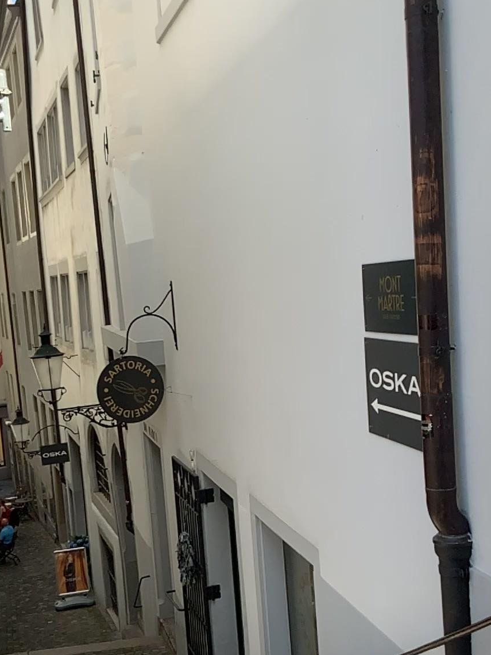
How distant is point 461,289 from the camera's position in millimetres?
3029

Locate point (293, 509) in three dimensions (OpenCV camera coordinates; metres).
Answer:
(0.26, 0.97, 4.87)

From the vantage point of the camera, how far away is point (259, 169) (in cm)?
494

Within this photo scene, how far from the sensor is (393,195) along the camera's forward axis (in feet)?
11.5

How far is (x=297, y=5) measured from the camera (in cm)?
430

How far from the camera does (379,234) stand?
362cm

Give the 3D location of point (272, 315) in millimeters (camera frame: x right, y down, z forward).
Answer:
(142, -60, 4971)

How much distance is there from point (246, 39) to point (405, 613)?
304 cm

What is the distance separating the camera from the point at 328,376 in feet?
14.0

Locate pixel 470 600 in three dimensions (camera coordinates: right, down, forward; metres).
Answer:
(0.76, 0.92, 3.09)

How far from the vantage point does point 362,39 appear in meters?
3.70

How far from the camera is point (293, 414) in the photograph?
4.73 metres

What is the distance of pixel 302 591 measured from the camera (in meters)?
4.88
